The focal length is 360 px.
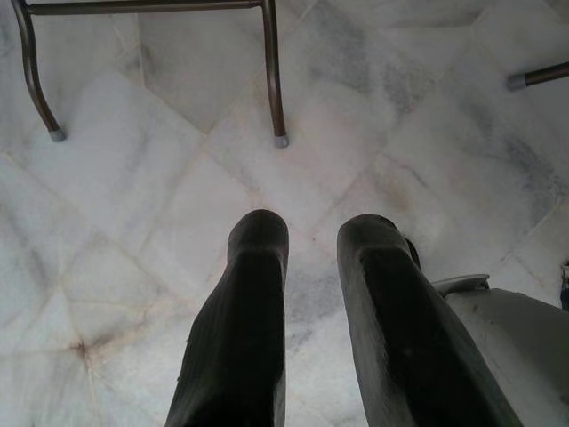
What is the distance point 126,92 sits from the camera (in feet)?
2.276

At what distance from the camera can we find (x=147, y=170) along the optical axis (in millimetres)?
686

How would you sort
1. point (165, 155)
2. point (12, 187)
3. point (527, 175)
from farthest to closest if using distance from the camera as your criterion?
1. point (12, 187)
2. point (165, 155)
3. point (527, 175)

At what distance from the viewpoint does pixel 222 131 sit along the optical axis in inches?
26.13

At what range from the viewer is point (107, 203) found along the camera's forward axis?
0.699 metres

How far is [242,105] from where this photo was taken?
65.9 centimetres

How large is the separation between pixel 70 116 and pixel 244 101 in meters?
0.354

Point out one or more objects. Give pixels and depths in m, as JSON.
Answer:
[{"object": "pale marble floor tiles", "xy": [133, 222], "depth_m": 0.690}]

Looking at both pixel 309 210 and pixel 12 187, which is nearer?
pixel 309 210

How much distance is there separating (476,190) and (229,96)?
46.1cm

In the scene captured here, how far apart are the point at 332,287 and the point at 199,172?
32.0 centimetres

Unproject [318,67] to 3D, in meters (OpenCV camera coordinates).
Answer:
(0.057, -0.258, 0.641)

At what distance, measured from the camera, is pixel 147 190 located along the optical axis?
0.686 m

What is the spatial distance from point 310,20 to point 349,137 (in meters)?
0.225

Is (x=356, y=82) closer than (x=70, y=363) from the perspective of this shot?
Yes

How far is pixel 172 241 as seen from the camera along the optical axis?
67.8 cm

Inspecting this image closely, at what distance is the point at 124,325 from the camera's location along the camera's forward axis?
0.694 meters

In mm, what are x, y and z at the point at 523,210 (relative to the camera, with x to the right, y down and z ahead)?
(390, -3, 591)
